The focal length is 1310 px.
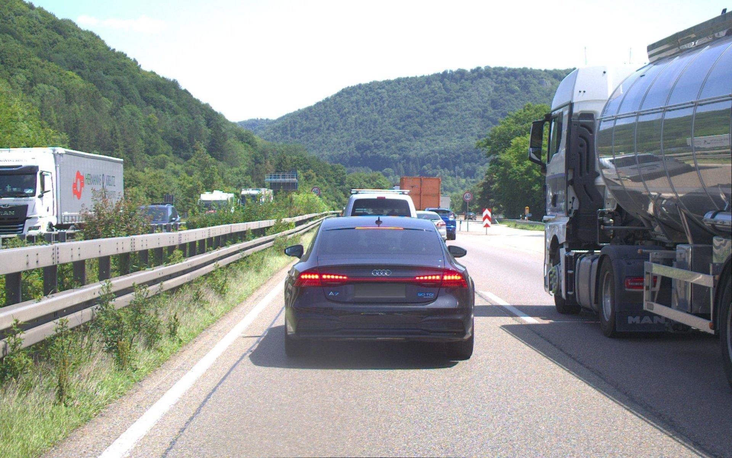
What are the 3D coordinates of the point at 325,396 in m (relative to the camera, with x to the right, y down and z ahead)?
(-0.31, 1.37, 10.48)

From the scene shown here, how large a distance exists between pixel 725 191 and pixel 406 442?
194 inches

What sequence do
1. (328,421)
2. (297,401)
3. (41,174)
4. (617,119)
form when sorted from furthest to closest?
1. (41,174)
2. (617,119)
3. (297,401)
4. (328,421)

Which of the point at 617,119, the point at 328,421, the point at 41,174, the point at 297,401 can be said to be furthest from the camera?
the point at 41,174

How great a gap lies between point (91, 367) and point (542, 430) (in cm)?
366

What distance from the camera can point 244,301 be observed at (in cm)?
1972

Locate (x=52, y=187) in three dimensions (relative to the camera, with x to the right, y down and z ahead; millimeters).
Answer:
(-11473, -1336, 48200)

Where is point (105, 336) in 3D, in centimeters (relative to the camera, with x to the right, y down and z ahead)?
(-228, 99, 1153)

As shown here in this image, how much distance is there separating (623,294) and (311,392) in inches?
228

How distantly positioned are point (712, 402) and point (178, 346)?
5.55 metres

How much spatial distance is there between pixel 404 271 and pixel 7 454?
505 centimetres

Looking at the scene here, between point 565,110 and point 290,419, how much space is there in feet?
36.8

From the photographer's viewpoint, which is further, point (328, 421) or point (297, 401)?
point (297, 401)

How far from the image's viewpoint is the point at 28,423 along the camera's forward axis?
810cm

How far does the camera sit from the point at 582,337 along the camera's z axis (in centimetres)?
1567

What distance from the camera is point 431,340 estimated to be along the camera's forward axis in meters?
11.7

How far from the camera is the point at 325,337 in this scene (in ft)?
38.5

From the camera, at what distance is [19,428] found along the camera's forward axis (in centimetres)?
810

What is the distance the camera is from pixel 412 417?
953 centimetres

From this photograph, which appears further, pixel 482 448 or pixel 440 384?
pixel 440 384

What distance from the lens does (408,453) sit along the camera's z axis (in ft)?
26.6

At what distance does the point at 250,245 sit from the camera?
29.4 meters

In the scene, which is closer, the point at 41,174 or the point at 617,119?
the point at 617,119
